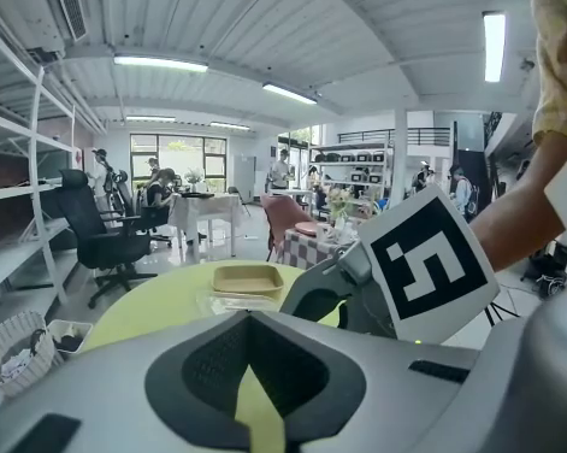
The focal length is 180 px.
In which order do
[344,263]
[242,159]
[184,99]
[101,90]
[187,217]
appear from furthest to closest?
[242,159] → [184,99] → [101,90] → [187,217] → [344,263]

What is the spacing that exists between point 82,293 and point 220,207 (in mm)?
1727

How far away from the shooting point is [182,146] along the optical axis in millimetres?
4769

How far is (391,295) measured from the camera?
0.11m

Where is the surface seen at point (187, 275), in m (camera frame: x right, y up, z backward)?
(-0.272, -0.143, -0.463)

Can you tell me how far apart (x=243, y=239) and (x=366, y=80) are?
3.64 m

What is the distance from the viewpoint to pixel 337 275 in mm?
164

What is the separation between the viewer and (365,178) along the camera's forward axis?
393.9cm

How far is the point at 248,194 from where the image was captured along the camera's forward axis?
5.54m

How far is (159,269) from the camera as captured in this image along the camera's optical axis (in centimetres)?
176.4

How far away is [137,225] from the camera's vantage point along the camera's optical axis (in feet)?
6.03

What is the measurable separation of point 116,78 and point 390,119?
6.48 m

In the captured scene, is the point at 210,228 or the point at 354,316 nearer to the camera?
the point at 354,316

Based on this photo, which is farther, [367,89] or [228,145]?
[228,145]

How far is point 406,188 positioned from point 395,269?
4972 mm

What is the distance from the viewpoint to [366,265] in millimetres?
124

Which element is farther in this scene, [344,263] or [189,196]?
[189,196]

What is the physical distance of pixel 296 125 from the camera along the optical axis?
5.07 meters

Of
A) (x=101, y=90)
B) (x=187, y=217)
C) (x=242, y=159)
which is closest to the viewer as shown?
(x=187, y=217)

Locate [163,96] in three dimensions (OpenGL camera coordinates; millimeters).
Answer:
(-2592, 3009, -3014)

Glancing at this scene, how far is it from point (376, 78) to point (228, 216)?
3.51m

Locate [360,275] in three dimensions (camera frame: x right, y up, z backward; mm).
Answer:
(54, -34, -124)

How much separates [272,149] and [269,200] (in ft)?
15.05
